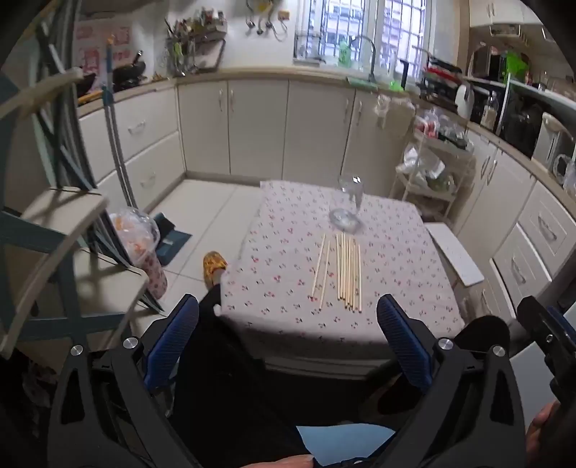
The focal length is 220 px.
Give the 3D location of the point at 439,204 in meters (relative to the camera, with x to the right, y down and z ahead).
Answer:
(0.952, -0.185, 1.135)

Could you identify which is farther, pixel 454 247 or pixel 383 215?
pixel 454 247

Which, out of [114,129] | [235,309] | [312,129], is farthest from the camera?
[312,129]

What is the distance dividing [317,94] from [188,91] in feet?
2.691

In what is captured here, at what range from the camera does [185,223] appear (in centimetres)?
119.6

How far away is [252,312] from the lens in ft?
1.206

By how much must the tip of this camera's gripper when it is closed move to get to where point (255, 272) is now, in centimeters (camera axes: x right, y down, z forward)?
(-6.2, 4.3, 30.9)

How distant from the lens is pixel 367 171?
1289mm

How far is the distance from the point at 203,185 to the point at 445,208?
1.652 meters

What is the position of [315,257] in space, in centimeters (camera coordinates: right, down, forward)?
(6.5, 5.1, 48.8)

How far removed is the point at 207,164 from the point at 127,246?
1.007 metres

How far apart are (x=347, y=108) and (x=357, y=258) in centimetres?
96.2

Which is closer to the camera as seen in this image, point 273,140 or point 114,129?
point 114,129

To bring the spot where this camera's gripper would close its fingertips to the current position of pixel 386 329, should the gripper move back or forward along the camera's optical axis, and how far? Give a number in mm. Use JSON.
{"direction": "back", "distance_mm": 34}

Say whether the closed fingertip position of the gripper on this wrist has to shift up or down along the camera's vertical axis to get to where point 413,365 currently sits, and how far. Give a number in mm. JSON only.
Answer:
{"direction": "down", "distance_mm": 17}

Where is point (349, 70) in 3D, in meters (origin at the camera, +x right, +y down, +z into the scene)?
(0.479, -1.251, 1.308)

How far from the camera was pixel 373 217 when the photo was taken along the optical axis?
2.042 feet

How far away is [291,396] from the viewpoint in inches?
22.40

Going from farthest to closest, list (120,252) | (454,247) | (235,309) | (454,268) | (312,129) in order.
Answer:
1. (312,129)
2. (454,247)
3. (454,268)
4. (120,252)
5. (235,309)

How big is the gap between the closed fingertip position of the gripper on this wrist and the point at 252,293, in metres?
0.286

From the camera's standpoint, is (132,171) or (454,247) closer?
(454,247)

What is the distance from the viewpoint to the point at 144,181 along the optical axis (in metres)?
1.089

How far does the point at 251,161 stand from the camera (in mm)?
1405

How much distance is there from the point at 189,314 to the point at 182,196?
1484 mm

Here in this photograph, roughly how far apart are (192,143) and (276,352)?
145.8cm

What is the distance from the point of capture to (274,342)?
36.6 cm

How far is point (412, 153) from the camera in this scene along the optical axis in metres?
0.989
